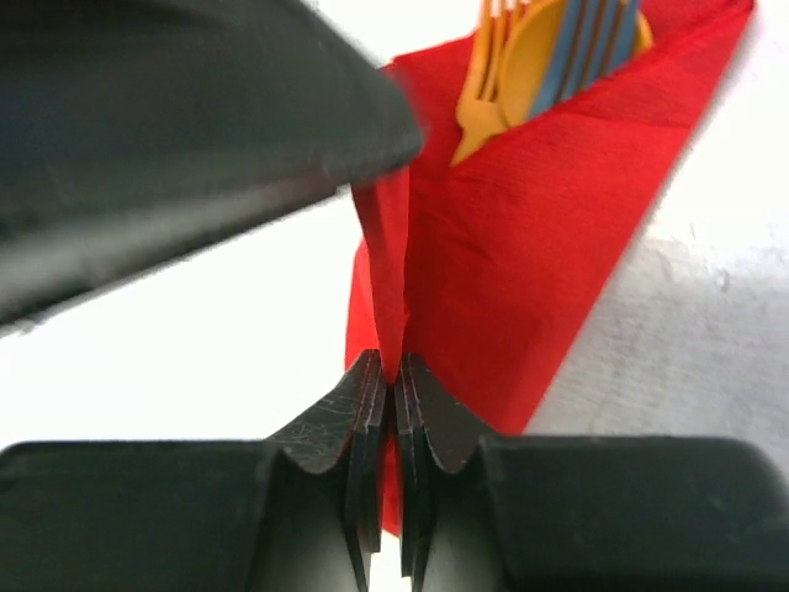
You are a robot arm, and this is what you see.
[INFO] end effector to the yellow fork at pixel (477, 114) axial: 59 millimetres.
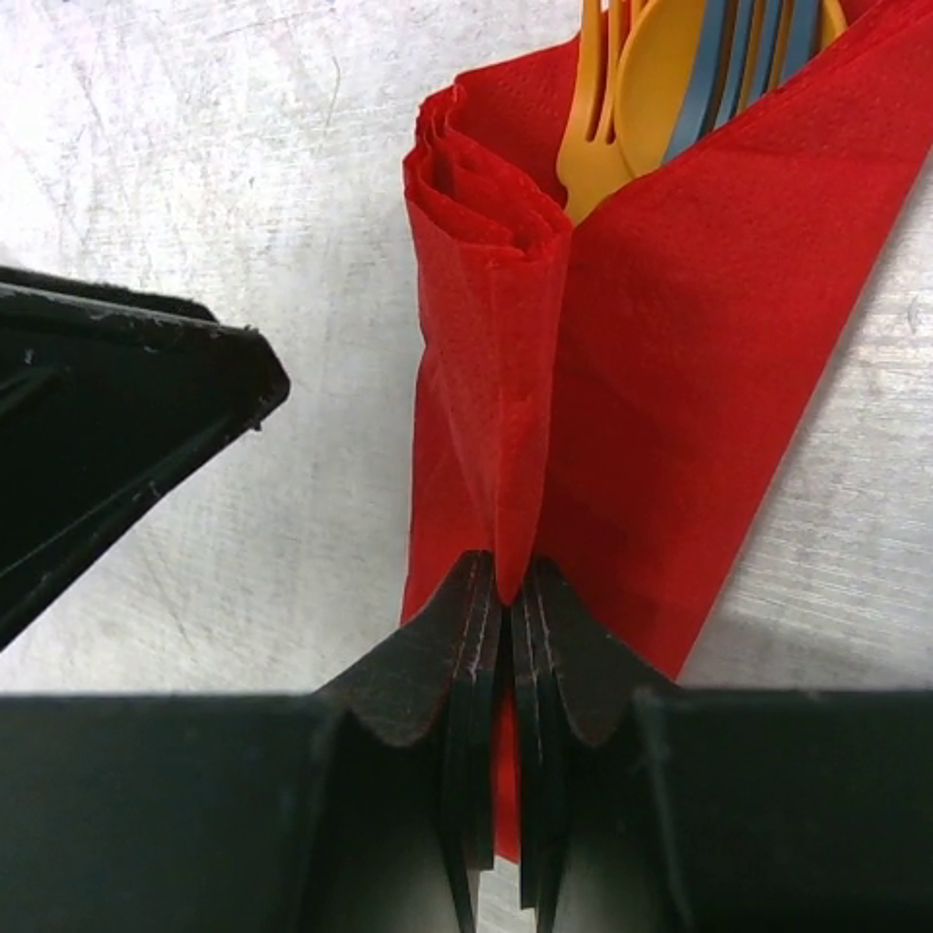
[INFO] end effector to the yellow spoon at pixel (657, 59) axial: 66 millimetres.
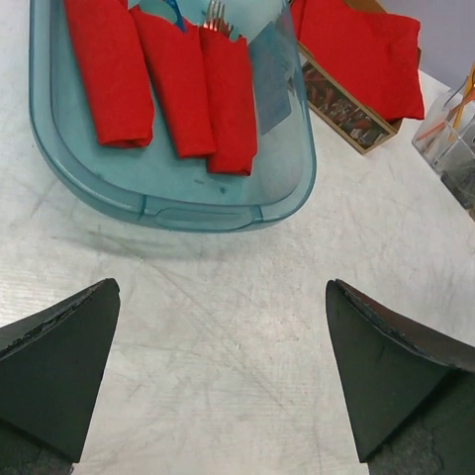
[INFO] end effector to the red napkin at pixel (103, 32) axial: 295 millimetres.
